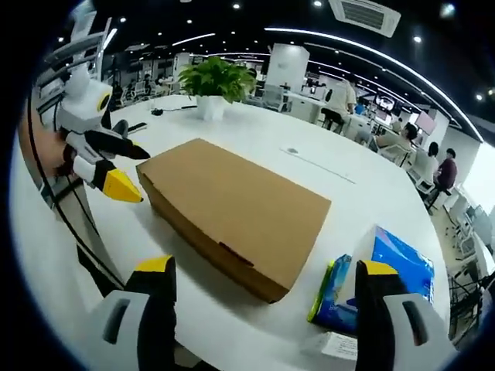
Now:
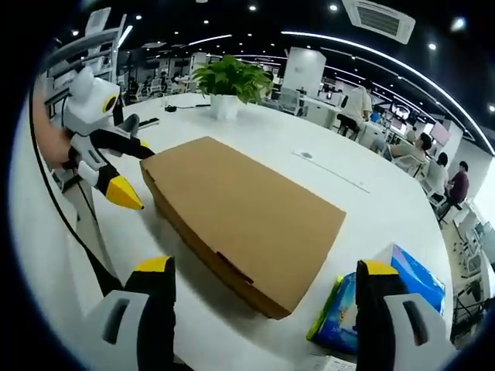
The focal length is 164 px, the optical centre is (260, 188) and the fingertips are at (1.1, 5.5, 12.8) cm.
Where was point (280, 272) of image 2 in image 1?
[276, 256]
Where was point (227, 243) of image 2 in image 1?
[227, 234]
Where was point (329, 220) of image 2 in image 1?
[316, 209]
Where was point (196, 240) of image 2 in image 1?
[198, 235]
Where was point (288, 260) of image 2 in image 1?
[281, 245]
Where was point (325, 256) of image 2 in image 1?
[313, 241]
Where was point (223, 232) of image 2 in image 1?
[223, 225]
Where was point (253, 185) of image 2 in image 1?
[245, 182]
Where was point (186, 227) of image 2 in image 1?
[189, 224]
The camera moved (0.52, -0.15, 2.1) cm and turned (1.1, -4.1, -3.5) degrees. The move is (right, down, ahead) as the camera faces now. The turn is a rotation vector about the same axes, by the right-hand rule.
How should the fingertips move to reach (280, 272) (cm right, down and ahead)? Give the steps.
In image 1: (276, 256)
Lens distortion: too large to triangulate
Depth by eye ~ 12.6 cm
Right of the camera ~ 1.7 cm
Down from the camera ~ 7.2 cm
Offset = (right, down, depth) - fingertips = (1.7, 7.2, 12.6) - (1.1, 5.5, 12.8) = (0.6, 1.7, -0.2) cm
Between the fingers? maybe
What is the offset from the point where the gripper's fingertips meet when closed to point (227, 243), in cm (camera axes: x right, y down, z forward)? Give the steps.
In image 1: (227, 234)
Lens distortion: small
Without the rotation = (227, 234) rotated by (-1.1, 4.1, 3.5) degrees = (236, 235)
Parallax in x = 236 - 227 = 9 px, too small to triangulate
Depth by eye ~ 14.1 cm
Right of the camera ~ -3.0 cm
Down from the camera ~ 5.0 cm
Offset = (right, down, depth) - fingertips = (-3.0, 5.0, 14.1) - (1.1, 5.5, 12.8) = (-4.1, -0.5, 1.3) cm
Between the fingers? maybe
